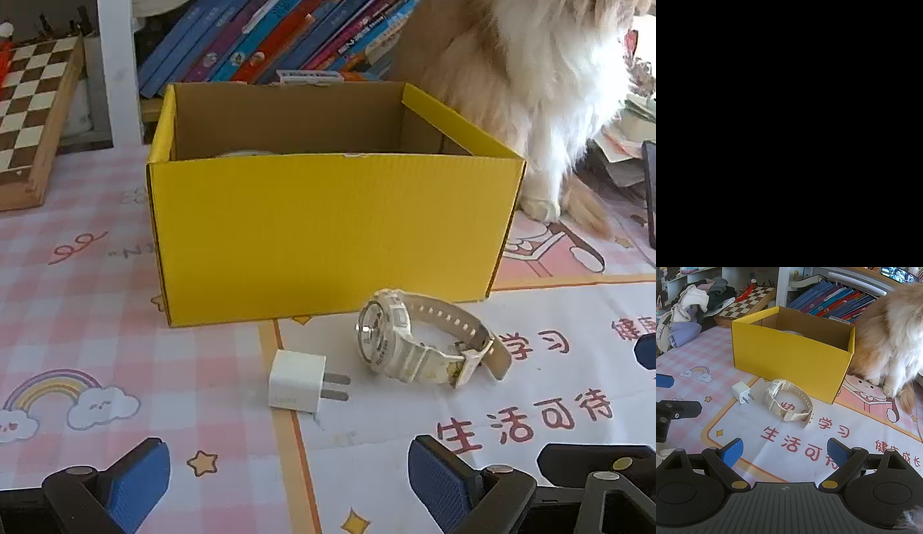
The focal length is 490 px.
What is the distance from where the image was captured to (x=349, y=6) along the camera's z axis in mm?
631

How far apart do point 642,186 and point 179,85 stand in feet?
1.940

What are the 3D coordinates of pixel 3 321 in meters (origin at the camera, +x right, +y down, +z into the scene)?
(-0.239, 0.034, 0.303)

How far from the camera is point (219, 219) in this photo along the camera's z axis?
0.277 m

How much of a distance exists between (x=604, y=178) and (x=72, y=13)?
2.967 feet

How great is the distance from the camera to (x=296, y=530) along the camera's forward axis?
0.203 m

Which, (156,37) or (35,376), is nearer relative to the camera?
(35,376)

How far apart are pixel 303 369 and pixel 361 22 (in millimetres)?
568

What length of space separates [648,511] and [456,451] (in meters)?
0.189

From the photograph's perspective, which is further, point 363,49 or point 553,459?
point 363,49

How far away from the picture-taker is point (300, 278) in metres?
0.315

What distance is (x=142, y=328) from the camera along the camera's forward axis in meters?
0.310

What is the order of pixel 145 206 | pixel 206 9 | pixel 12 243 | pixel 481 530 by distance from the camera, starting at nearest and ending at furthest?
pixel 481 530
pixel 12 243
pixel 145 206
pixel 206 9

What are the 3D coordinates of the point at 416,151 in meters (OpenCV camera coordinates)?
(0.086, -0.113, 0.463)

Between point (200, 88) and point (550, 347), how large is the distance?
37.0 centimetres

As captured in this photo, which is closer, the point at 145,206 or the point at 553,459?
the point at 553,459

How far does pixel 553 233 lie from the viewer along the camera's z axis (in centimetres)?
47.9

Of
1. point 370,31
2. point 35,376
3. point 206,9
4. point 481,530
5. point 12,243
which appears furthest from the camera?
point 370,31

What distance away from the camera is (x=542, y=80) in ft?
1.293

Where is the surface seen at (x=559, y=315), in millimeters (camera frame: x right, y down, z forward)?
(186, 35, 360)

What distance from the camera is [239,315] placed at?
0.320 m

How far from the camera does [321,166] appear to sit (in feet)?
0.899

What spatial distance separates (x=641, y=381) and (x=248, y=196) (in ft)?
1.008
